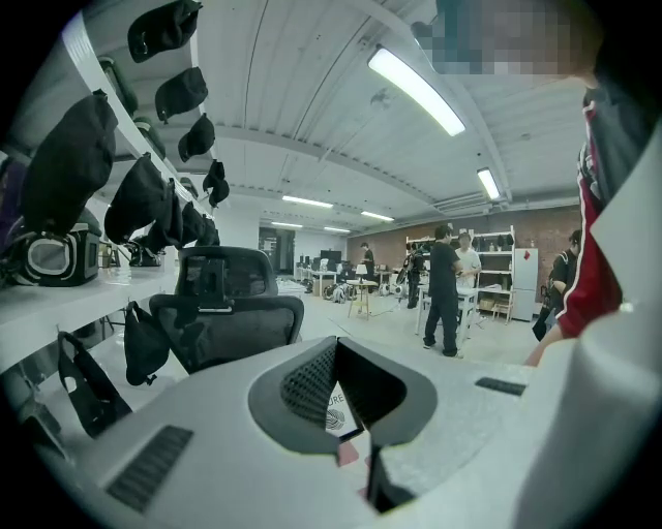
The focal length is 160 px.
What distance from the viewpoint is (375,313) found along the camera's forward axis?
3.20 meters

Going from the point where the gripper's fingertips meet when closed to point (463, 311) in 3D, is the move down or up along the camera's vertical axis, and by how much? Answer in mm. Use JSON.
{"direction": "down", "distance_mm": 590}

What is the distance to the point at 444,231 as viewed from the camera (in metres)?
1.53

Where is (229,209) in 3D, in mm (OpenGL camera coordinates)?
(-2902, 1457, -3757)

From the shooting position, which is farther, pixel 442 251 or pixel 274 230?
pixel 274 230

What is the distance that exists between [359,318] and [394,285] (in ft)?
7.88

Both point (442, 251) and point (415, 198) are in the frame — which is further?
point (415, 198)

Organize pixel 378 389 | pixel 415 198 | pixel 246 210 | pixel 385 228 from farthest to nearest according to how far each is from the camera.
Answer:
pixel 385 228 → pixel 246 210 → pixel 415 198 → pixel 378 389

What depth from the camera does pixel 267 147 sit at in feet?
6.01

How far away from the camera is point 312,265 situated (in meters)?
4.83

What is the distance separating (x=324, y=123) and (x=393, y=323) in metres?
3.32

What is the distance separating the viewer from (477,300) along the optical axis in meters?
1.92

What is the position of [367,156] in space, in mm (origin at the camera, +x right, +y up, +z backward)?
(572, 1752, -2282)

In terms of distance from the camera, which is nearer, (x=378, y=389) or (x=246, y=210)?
(x=378, y=389)

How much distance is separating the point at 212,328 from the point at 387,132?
258.6 centimetres

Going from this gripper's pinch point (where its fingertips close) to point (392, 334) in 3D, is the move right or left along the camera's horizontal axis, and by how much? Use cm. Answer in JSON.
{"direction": "right", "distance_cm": 92.3}

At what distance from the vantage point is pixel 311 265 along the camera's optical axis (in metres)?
4.83

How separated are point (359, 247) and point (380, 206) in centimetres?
145.4

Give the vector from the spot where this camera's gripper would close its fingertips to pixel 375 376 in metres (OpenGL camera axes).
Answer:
(0.012, -0.002, 0.047)

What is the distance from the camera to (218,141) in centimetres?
167.8

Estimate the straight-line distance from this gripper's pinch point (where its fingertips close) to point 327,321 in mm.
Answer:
2843

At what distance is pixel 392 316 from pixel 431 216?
3172mm

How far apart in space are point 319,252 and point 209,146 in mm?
4407

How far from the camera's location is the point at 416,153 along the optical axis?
6.609 feet

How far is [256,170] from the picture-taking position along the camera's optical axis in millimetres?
2671

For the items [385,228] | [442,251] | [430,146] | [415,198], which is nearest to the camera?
[442,251]

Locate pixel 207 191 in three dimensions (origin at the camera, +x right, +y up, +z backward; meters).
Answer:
(-0.889, 0.494, -0.871)
